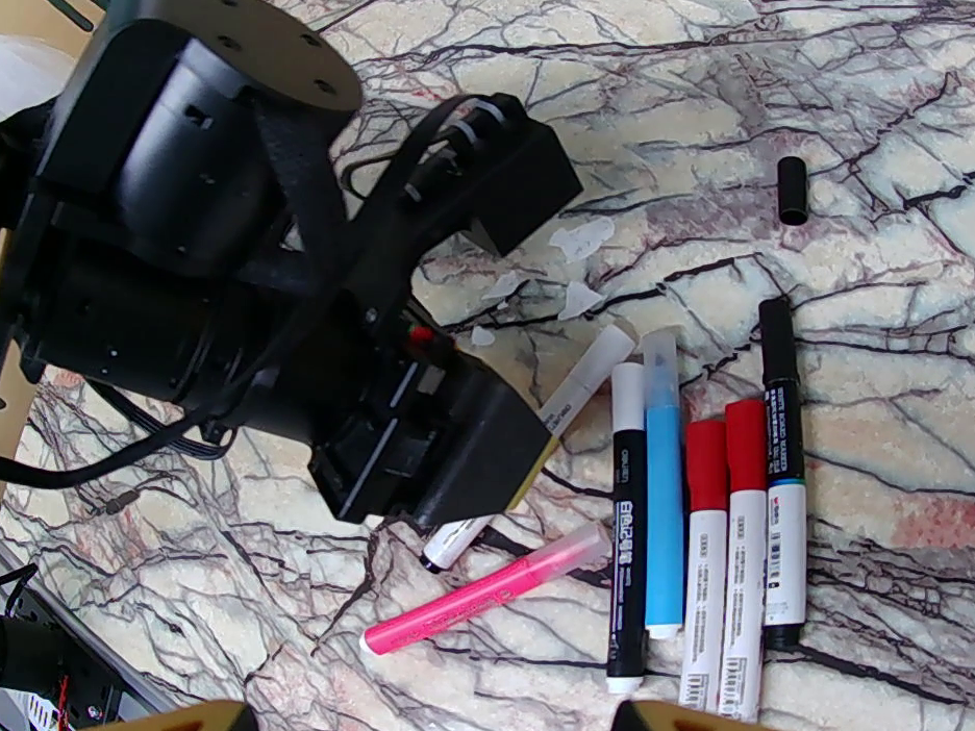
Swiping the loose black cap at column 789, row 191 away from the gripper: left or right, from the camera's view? right
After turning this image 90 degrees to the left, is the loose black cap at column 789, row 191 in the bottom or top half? top
